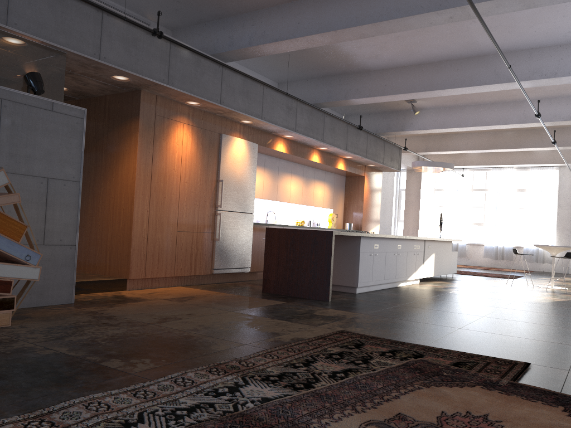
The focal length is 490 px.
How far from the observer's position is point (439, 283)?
34.5 ft

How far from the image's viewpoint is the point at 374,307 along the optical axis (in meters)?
6.36

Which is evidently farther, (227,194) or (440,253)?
(440,253)

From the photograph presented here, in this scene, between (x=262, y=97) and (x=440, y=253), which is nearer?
(x=262, y=97)

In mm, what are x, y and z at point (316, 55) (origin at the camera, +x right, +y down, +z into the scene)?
(168, -2911, 8482)

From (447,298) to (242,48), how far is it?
4882 mm

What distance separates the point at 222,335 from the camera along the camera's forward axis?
13.9ft

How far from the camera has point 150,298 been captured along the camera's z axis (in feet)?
19.9

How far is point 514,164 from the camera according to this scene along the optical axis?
623 inches

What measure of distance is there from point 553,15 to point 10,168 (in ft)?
22.1

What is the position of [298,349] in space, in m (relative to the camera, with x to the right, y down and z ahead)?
(-0.06, 0.96, 3.79)

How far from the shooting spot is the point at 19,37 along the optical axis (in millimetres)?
4916

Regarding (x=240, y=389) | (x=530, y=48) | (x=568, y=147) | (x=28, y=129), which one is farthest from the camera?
(x=568, y=147)

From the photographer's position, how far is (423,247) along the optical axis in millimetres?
10253

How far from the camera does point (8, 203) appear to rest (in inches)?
159

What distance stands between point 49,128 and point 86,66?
1.08 metres

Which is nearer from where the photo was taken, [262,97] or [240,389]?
[240,389]

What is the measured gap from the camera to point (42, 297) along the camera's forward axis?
5.12m

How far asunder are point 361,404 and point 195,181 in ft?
18.3

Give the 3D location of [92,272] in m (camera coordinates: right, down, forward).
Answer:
(-3.05, 0.68, 7.03)

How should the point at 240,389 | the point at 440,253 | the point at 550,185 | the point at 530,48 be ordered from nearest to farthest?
the point at 240,389 < the point at 530,48 < the point at 440,253 < the point at 550,185

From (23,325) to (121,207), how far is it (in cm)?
282

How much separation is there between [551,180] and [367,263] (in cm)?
1269
